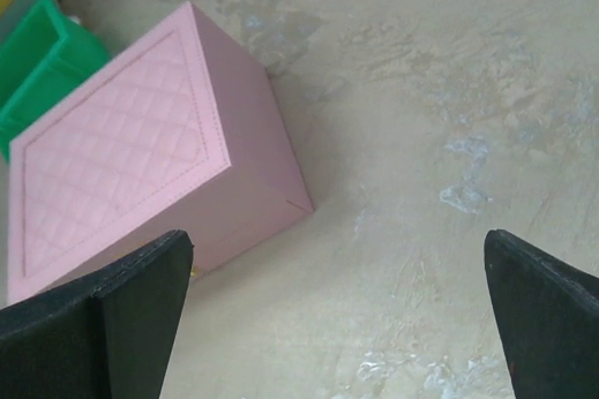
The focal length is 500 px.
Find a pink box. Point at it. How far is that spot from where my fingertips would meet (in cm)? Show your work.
Where the fingertips would meet: at (336, 239), depth ≈ 15.0 cm
Pink box: at (157, 156), depth ≈ 36.0 cm
Forward = object depth - fingertip depth = 36.0 - 15.0 = 21.0 cm
Right of the fingertips ≈ -13.1 cm
Down from the fingertips ≈ -3.8 cm
Distance = sqrt(forward^2 + right^2 + down^2) = sqrt(21.0^2 + (-13.1)^2 + (-3.8)^2) = 25.0 cm
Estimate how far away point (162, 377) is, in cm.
12.5
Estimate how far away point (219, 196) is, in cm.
34.6
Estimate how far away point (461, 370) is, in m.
0.32
